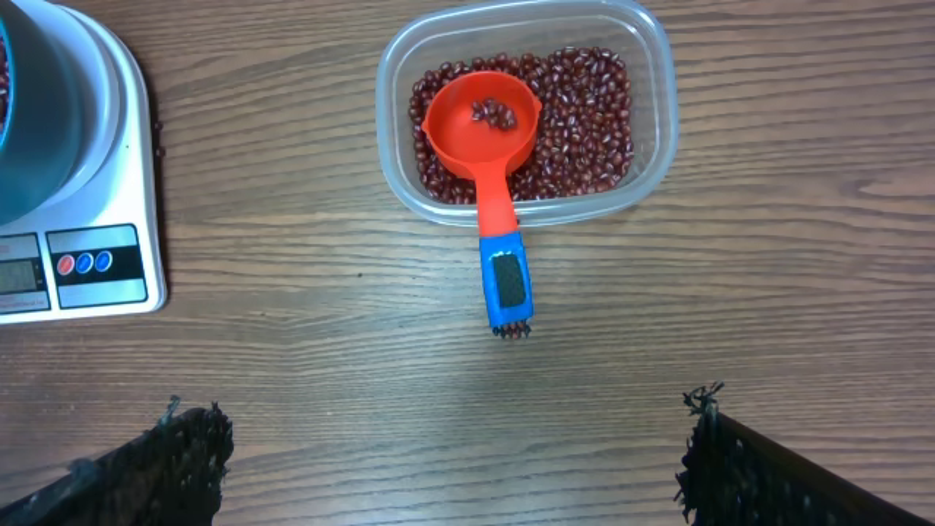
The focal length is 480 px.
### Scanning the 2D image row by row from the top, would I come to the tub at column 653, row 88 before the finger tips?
Yes.

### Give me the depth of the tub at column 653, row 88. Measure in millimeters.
Approximately 254mm.

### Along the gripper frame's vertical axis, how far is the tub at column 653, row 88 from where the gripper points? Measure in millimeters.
Jog 50mm up.

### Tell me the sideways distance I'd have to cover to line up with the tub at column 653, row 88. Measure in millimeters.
Probably 101mm right.

